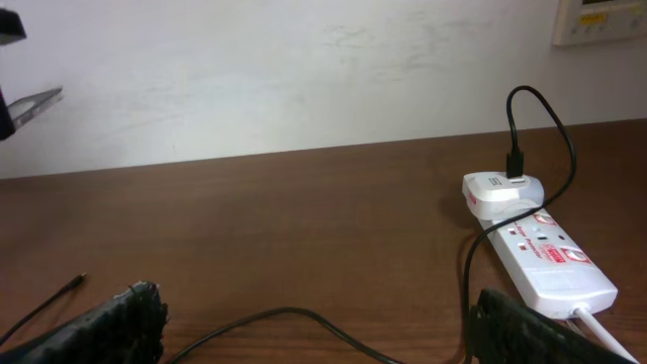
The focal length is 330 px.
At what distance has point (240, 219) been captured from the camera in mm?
450

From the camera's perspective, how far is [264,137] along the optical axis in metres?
0.623

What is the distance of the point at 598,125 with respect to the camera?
559 millimetres

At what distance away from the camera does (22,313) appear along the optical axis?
1.134 ft

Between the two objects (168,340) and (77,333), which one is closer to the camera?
(77,333)

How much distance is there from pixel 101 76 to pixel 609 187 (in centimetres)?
79.9

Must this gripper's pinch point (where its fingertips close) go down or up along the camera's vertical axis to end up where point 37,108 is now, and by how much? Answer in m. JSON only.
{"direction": "up", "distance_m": 0.108}

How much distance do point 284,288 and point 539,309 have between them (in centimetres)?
22.3

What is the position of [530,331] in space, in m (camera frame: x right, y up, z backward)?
(0.046, -0.033, -0.071)

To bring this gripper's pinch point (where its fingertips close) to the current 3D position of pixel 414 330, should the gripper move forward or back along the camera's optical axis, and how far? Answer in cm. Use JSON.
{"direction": "forward", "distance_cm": 17.6}

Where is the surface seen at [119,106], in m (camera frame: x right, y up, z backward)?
(-0.377, 0.140, -0.611)

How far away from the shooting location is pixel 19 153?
67.4 centimetres

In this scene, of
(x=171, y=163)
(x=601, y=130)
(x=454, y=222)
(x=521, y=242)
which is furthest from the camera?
(x=171, y=163)

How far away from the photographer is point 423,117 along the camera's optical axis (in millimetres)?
588

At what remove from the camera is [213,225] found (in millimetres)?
446

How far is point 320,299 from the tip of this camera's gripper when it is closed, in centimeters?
23.0

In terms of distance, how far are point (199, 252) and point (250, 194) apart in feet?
0.436

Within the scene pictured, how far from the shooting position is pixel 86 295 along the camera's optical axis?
358 millimetres

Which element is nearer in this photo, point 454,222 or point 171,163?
point 454,222

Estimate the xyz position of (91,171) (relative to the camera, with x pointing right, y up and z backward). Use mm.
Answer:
(-482, 20, -684)

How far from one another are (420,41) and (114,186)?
23.37 inches

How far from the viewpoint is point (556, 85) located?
0.543 meters

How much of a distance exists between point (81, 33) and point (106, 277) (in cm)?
43.1

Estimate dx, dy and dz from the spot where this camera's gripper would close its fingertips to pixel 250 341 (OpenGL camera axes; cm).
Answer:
(-6.1, -10.3, -18.7)

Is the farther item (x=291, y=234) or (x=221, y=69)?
(x=221, y=69)

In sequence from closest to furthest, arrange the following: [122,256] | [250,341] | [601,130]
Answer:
[250,341], [122,256], [601,130]

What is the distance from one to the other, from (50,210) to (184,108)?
0.927ft
